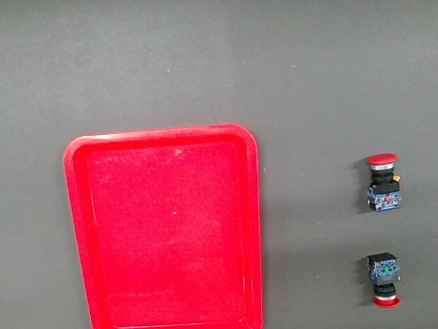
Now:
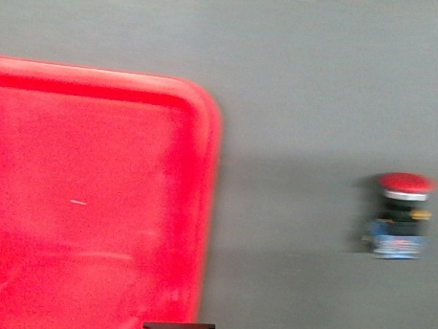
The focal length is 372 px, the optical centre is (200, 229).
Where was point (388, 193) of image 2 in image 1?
[373, 167]
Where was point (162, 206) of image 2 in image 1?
[229, 205]
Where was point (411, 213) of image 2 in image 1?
[390, 177]
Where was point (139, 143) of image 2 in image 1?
[209, 168]
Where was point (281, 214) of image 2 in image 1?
[307, 196]
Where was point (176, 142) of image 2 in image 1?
[232, 163]
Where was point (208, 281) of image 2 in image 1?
[268, 252]
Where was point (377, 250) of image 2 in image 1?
[377, 206]
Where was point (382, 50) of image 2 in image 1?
[346, 84]
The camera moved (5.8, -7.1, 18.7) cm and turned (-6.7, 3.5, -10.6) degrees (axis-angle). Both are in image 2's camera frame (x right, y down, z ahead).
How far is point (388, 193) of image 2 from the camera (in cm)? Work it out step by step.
Same point in image 1: (373, 167)
Lens distortion: small
With the camera's turn undone = (373, 167) rotated by (6.7, -3.5, 10.6) degrees = (362, 155)
Shift in y = 155 − 193 = -38 px
Pixels from centre = 155 − 229 = -74 px
Depth = (focal length × move down − pixels from centre × move ahead) ÷ shift = (372 × (-7.1) − (-74) × 18.7) ÷ (-38) = (-2641.2 − (-1383.8)) ÷ (-38) = -1257.4 ÷ (-38) = 33.1 cm
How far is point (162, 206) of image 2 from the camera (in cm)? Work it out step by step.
Same point in image 1: (229, 205)
Lens distortion: small
With the camera's turn undone = (229, 205) rotated by (6.7, -3.5, 10.6) degrees = (215, 165)
Shift in x = 215 − 162 = 53 px
Pixels from centre = 215 − 200 = 15 px
Depth = (focal length × move right − pixels from centre × move ahead) ÷ shift = (372 × 5.8 − 15 × 18.7) ÷ 53 = (2157.6 − 280.5) ÷ 53 = 1877.1 ÷ 53 = 35.4 cm
